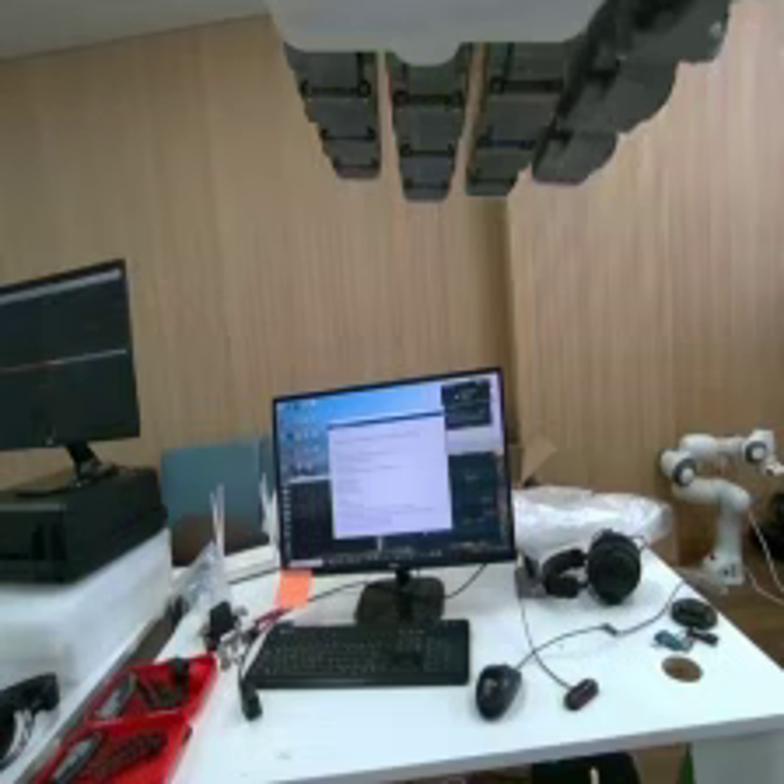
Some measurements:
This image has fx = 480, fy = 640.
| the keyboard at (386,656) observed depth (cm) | 94 |
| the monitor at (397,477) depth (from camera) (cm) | 110 |
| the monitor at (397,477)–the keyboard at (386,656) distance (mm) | 292 |
